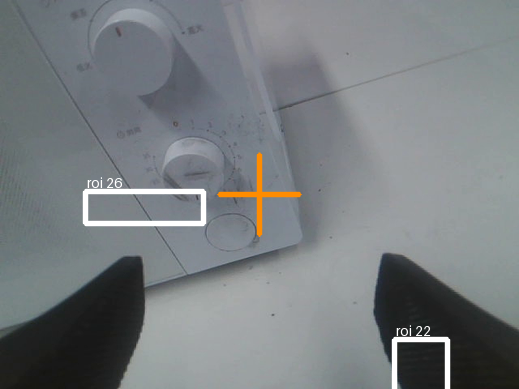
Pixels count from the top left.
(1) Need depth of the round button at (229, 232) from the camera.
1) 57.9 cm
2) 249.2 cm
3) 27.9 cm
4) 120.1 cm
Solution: 3) 27.9 cm
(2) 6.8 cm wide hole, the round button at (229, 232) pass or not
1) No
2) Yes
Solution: 2) Yes
